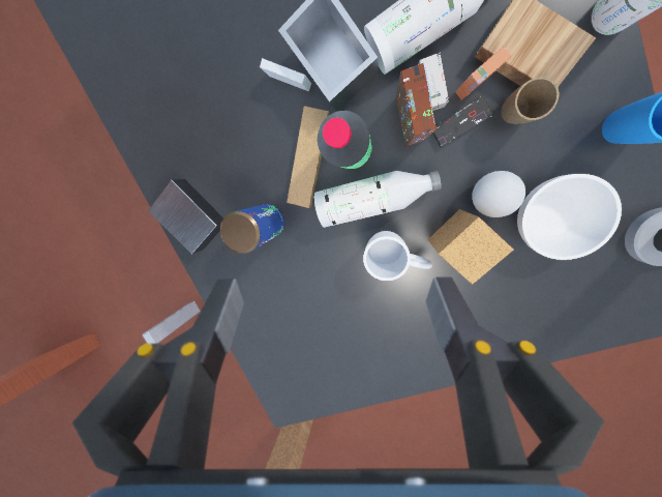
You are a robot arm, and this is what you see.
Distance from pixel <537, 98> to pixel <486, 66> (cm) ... 11
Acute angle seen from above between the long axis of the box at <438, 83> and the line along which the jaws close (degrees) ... 74
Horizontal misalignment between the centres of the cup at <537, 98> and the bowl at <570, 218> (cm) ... 18
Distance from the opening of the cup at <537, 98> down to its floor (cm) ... 6
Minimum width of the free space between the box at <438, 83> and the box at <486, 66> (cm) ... 2
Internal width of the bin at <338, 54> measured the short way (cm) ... 7
